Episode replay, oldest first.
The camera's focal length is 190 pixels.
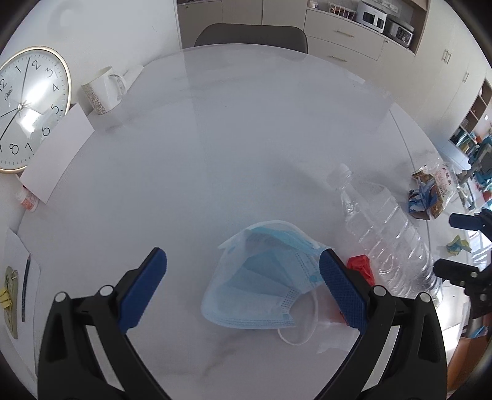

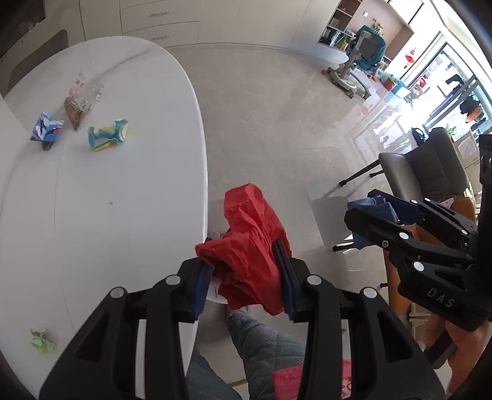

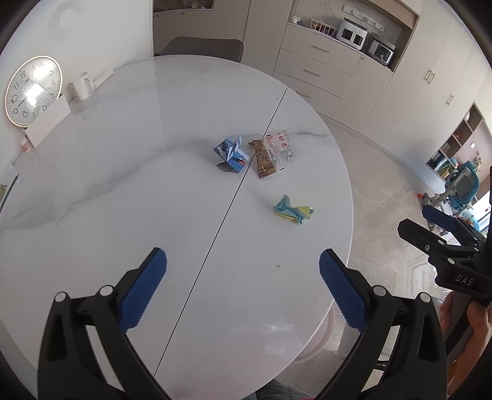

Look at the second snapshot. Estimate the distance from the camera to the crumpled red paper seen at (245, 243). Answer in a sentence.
The camera is 9 cm from the crumpled red paper seen at (245, 243).
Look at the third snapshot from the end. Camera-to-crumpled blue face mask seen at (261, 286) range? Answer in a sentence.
It's roughly 17 cm from the lens.
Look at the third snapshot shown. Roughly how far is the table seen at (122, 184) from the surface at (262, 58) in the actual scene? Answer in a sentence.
It's about 202 cm.
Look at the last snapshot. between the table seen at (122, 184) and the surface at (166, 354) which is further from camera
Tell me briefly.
the table seen at (122, 184)
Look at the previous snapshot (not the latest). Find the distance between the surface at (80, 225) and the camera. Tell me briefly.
Looks like 17 cm.
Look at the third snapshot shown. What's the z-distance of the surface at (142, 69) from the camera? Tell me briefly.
About 58 cm.
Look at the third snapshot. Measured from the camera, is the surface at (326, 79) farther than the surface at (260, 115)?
Yes.
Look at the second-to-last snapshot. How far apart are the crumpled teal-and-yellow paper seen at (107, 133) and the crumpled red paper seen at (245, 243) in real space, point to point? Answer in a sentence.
That's roughly 23 cm.
